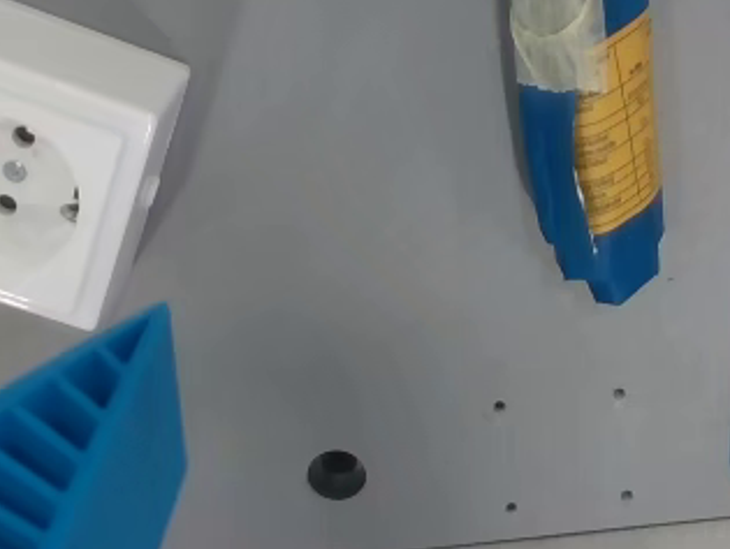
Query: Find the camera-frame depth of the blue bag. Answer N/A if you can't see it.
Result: 33.8 centimetres
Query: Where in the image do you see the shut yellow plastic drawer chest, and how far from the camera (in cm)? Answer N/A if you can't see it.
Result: N/A
